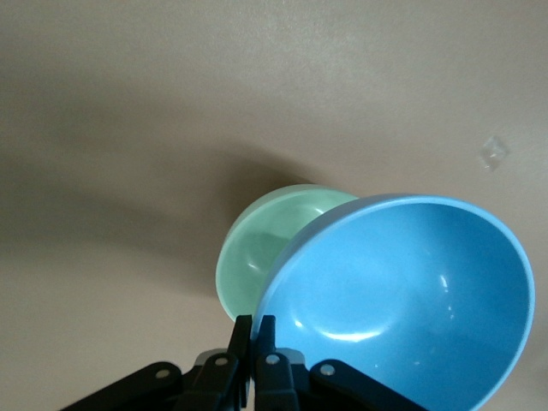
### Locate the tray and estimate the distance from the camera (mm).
I'd need a view that shows the tray, and this one doesn't.

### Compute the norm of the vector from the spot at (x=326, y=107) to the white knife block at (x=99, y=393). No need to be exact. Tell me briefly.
I don't see a white knife block.

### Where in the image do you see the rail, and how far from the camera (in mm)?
I don't see the rail anywhere in the frame.

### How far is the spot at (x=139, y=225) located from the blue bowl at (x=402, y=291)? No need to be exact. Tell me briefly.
About 197 mm apart.

